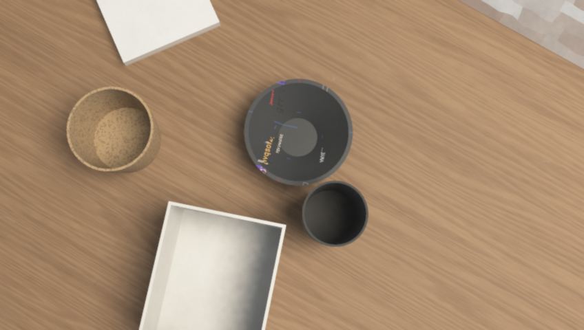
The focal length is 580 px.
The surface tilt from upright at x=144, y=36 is 90 deg.
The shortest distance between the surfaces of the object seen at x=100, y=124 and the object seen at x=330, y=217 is 13.6 centimeters.
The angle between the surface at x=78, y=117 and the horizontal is 86 deg.
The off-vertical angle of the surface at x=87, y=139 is 6 deg.
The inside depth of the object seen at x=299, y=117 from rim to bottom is 2.8 centimeters.
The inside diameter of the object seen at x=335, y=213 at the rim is 4.9 centimeters.
